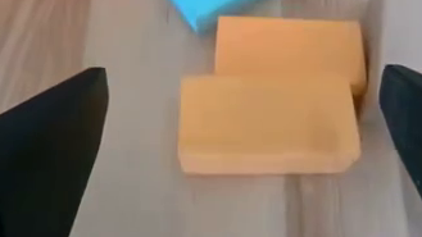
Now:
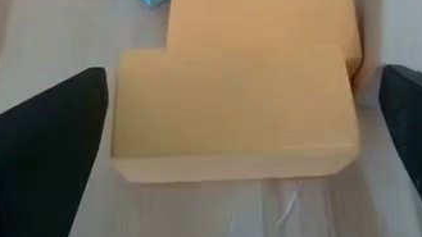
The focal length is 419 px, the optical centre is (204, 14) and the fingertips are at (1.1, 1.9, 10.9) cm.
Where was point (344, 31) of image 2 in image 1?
[352, 60]
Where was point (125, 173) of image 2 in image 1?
[183, 165]
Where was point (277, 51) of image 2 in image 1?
[299, 78]
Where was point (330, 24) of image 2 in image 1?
[340, 55]
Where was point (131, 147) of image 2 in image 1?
[189, 146]
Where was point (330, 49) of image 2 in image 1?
[338, 76]
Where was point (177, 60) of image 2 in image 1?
[223, 83]
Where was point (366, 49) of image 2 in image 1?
[369, 74]
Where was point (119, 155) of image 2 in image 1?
[183, 153]
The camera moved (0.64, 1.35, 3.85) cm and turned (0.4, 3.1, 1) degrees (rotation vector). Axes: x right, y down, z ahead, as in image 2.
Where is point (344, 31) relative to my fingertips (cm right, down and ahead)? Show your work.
Same point in image 1: (352, 60)
Lens distortion: small
Corrected for the turn = (352, 60) rotated by (-0.4, -3.1, -1) degrees = (328, 60)
Disparity in y = 60 − 31 = 29 px
Pixels from centre = 60 − 14 = 46 px
Depth = (focal length × move down − pixels from centre × move ahead) / disparity = (419 × 1.35 − 46 × 3.85) / 29 = (565.65 − 177.1) / 29 = 388.55 / 29 = 13.4 cm
Right of the camera = (x − centre x) × depth / focal length = (344 − 204) × 13.4 / 419 = 4.5 cm
Down from the camera = (y − centre y) × depth / focal length = (31 − 14) × 13.4 / 419 = 0.5 cm
From the fingertips = (right, down, depth) − fingertips = (4.5, 0.5, 13.4) − (1.1, 1.9, 10.9) = (3.4, -1.4, 2.5) cm
Between the fingers? no
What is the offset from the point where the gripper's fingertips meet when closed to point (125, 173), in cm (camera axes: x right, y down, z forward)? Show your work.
Same point in image 1: (183, 165)
Lens distortion: small
Corrected for the turn = (183, 165) rotated by (-0.4, -3.1, -1) degrees = (163, 169)
Disparity in x = 163 − 125 = 38 px
Pixels from centre = 163 − 204 = -41 px
Depth = (focal length × move right − pixels from centre × move ahead) / disparity = (419 × 0.64 − (-41) × 3.85) / 38 = (268.16 − (-157.85)) / 38 = 426.01 / 38 = 11.2 cm
Right of the camera = (x − centre x) × depth / focal length = (125 − 204) × 11.2 / 419 = -2.1 cm
Down from the camera = (y − centre y) × depth / focal length = (173 − 14) × 11.2 / 419 = 4.3 cm
From the fingertips = (right, down, depth) − fingertips = (-2.1, 4.3, 11.2) − (1.1, 1.9, 10.9) = (-3.2, 2.4, 0.3) cm
Between the fingers? no
